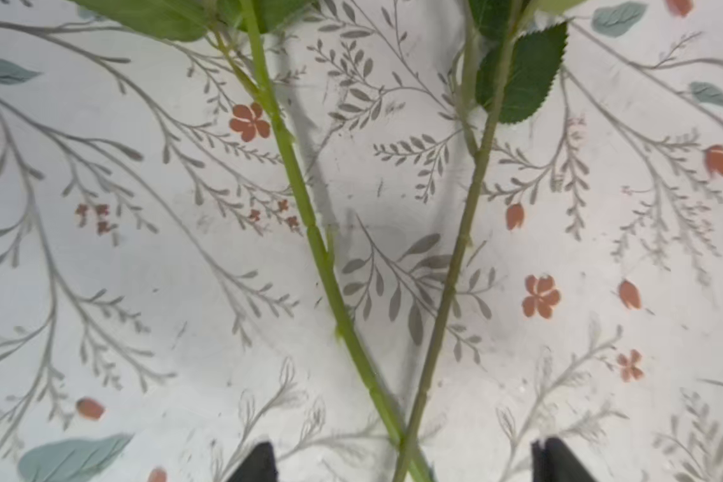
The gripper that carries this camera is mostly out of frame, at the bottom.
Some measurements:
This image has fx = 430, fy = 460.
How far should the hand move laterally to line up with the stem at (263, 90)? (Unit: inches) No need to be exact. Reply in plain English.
That's 2 inches left.

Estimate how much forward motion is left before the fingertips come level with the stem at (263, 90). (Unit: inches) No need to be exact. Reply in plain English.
4 inches along the approach axis.

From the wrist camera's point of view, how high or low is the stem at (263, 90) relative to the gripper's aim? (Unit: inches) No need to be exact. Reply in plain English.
Just 2 inches up.

